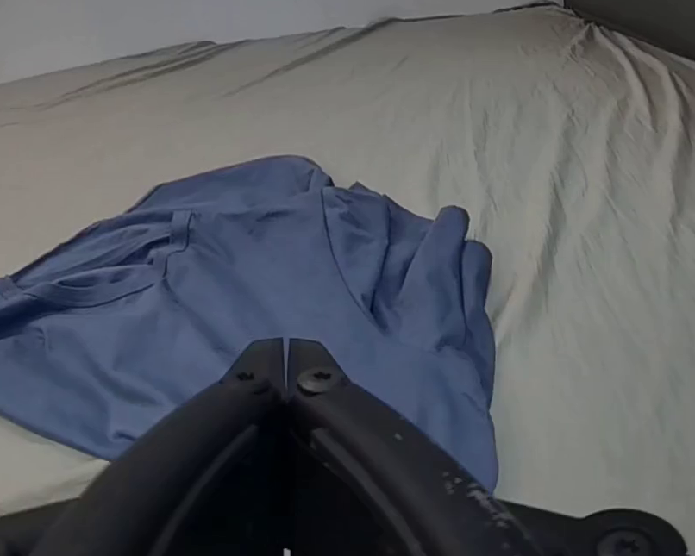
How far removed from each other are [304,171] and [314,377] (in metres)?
0.478

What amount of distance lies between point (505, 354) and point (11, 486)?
34.4cm

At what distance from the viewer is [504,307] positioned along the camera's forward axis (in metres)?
0.370

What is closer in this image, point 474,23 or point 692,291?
point 692,291

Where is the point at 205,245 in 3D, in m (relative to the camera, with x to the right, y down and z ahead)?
(-0.136, -0.028, 0.461)

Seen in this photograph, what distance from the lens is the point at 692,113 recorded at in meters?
0.562

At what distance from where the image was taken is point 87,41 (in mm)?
1235

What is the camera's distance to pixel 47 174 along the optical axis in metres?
0.653

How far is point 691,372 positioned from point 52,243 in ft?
2.021

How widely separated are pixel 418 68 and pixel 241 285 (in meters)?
0.633

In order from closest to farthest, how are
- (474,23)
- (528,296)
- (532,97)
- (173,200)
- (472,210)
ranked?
1. (528,296)
2. (472,210)
3. (173,200)
4. (532,97)
5. (474,23)

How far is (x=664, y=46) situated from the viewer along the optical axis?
767mm

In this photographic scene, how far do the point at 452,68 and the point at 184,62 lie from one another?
70.1 cm

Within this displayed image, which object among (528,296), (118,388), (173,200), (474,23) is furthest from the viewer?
(474,23)

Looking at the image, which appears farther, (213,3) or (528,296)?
(213,3)

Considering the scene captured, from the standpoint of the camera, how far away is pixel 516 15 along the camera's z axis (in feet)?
3.702

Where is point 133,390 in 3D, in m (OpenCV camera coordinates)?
(-0.151, 0.090, 0.335)

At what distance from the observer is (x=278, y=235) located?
45.6cm

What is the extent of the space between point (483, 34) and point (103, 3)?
3.604ft

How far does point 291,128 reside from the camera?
0.690 metres

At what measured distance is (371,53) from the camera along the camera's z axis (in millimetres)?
978

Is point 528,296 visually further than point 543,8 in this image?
No

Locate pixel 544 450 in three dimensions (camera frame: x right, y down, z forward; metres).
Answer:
(0.117, 0.109, 0.277)
